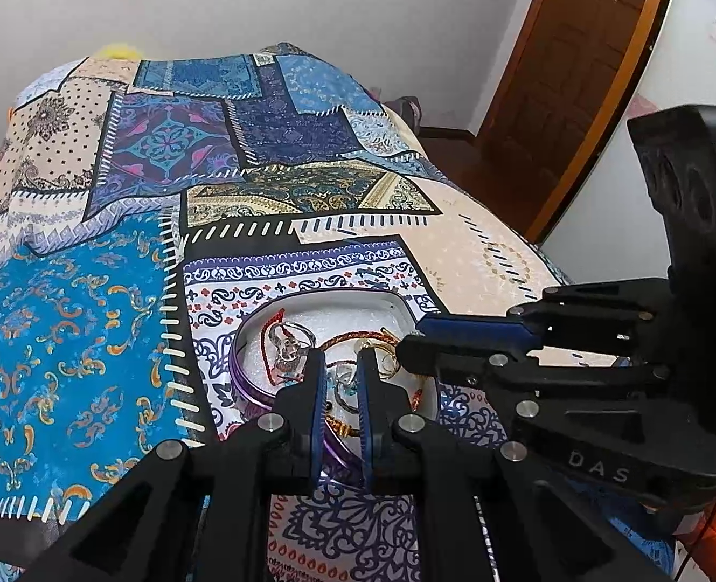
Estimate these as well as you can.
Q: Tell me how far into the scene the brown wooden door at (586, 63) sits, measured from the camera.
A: Roughly 109.2 centimetres from the viewpoint.
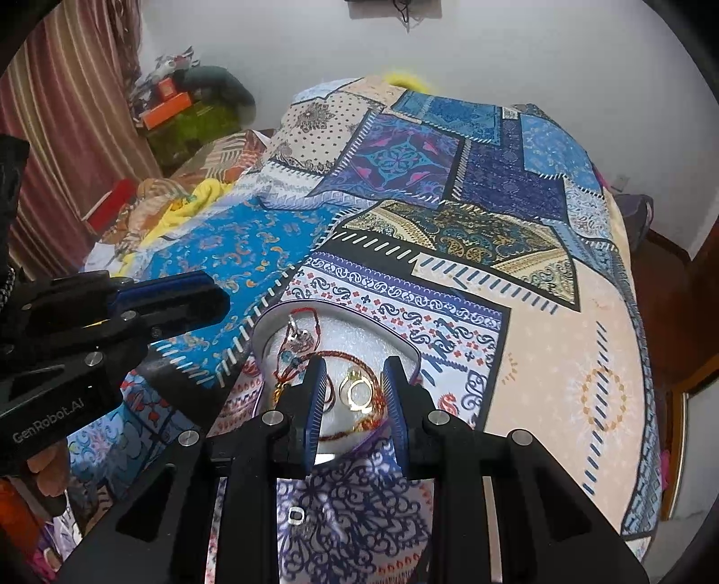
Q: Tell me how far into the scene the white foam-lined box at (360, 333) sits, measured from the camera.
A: Roughly 16.6 centimetres from the viewpoint.
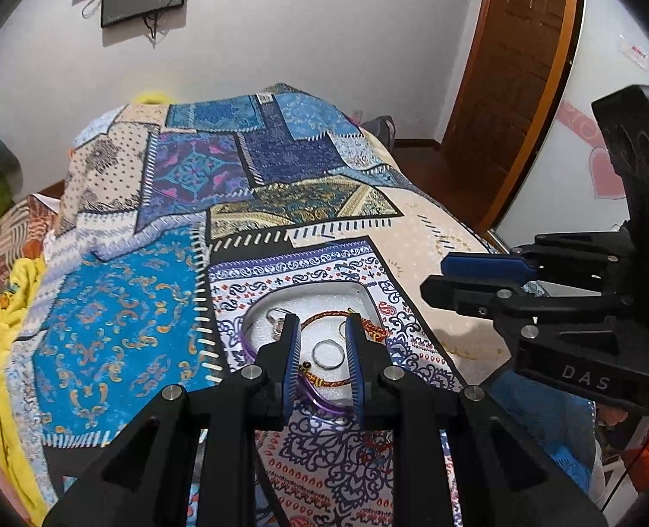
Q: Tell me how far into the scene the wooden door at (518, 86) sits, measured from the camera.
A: Roughly 105.6 centimetres from the viewpoint.
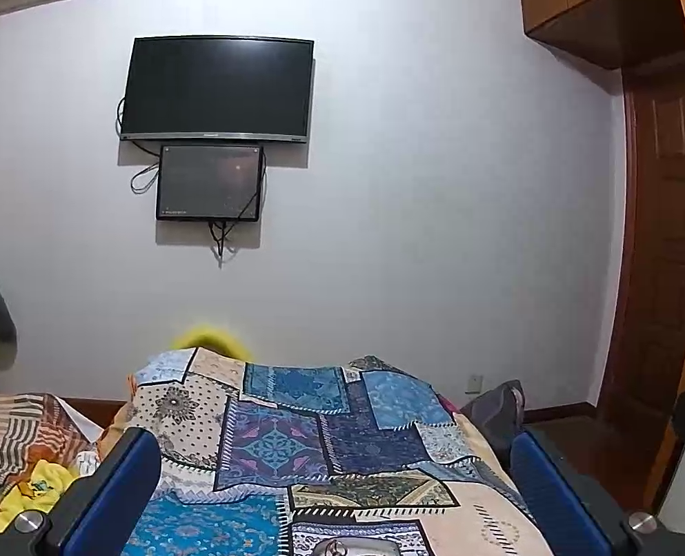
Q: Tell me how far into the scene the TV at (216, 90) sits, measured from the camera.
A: Roughly 145.1 centimetres from the viewpoint.
